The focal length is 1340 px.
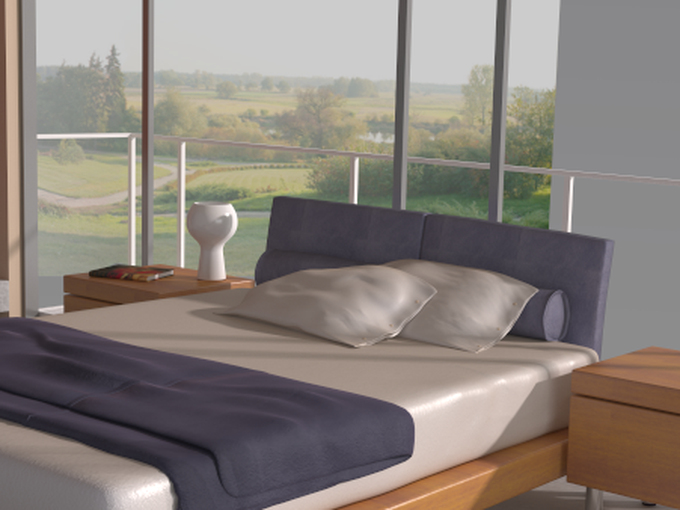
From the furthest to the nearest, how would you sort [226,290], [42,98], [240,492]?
[42,98], [226,290], [240,492]

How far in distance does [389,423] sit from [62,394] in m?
0.90

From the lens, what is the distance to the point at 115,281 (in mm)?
5947

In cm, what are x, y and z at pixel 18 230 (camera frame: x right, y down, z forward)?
(-179, -14, 775)

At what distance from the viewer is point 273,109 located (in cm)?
2477

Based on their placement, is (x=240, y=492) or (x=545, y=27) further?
(x=545, y=27)

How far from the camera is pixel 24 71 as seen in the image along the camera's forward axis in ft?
25.1

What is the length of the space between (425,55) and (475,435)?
21.4 metres

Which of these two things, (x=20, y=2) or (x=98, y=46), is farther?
(x=98, y=46)

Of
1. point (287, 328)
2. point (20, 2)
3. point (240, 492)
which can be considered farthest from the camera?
point (20, 2)

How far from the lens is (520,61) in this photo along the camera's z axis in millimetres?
25376

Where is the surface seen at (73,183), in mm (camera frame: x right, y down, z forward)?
(-4706, -1266, 24393)

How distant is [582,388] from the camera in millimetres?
4340

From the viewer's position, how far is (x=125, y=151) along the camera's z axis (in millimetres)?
24467

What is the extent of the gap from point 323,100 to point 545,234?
20.1m

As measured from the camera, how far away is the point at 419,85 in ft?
82.5

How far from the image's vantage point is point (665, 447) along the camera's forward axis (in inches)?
164

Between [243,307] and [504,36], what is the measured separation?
1596 mm

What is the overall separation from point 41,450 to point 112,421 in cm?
26

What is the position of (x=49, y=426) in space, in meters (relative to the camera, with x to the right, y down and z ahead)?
(-0.74, 0.44, 3.50)

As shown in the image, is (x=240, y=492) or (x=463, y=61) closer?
(x=240, y=492)

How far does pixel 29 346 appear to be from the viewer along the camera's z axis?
438cm

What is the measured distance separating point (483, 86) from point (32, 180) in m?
18.4
